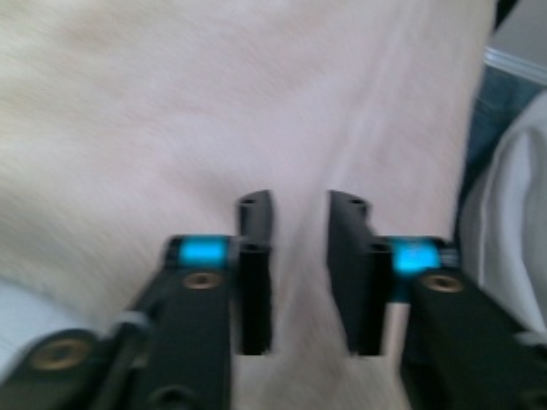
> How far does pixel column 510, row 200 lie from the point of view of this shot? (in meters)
0.234
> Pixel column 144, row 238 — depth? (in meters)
0.139
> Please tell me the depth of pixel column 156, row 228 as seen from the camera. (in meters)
0.145
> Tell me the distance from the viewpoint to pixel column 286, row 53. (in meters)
0.214
